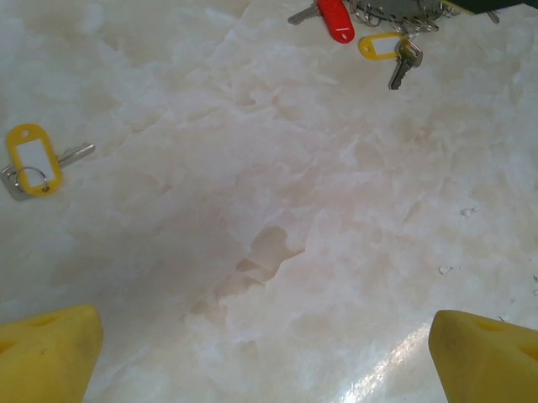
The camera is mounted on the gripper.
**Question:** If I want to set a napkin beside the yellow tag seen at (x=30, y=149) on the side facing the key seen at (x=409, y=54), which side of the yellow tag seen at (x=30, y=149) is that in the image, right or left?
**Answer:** Right.

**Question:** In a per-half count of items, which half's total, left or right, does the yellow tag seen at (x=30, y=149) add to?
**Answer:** Left.

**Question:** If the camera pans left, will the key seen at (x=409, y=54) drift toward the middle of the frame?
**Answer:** No.

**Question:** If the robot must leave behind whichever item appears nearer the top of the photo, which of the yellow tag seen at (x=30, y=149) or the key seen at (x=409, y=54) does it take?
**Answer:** The yellow tag.

